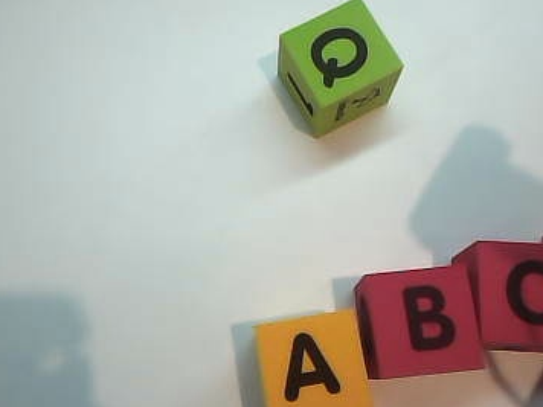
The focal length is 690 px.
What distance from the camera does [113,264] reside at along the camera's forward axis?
39.9cm

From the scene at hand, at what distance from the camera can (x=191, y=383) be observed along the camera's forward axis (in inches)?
15.07

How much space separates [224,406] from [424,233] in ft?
0.486

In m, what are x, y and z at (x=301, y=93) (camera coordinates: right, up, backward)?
(0.017, 0.064, -0.398)

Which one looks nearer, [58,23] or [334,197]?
[334,197]

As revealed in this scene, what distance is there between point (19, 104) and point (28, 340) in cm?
14.3

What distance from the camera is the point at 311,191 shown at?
0.410m

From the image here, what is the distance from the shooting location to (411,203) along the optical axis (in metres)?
0.408

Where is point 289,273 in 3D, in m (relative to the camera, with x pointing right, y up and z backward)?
(0.010, -0.040, -0.398)

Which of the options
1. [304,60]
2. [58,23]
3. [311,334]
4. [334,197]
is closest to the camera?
[311,334]

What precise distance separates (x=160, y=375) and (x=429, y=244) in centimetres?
16.8

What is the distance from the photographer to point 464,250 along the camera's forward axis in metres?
0.372

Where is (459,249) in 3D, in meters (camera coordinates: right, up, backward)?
(0.108, -0.026, -0.401)

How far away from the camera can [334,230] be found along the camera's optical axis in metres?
0.404

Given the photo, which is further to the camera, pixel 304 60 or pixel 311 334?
pixel 304 60

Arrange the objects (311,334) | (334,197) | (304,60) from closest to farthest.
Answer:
(311,334)
(304,60)
(334,197)

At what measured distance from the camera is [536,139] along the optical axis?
418 mm

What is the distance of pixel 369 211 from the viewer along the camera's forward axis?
407mm

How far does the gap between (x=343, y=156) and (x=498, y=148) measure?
0.303 feet

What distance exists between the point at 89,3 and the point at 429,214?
0.252 meters

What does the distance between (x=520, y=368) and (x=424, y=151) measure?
132 millimetres

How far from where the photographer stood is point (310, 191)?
0.410m
